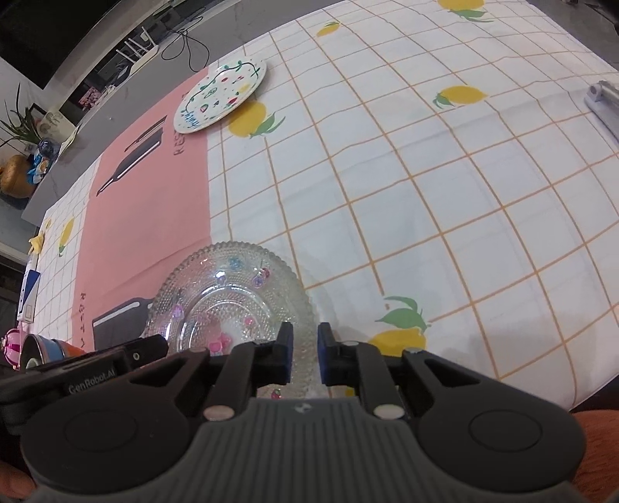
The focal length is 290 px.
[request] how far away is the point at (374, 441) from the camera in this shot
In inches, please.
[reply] 1.9 inches
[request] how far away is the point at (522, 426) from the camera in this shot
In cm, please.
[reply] 4.4 centimeters
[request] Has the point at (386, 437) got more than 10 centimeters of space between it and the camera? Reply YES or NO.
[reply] NO
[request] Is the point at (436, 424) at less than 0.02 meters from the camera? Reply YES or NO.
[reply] NO
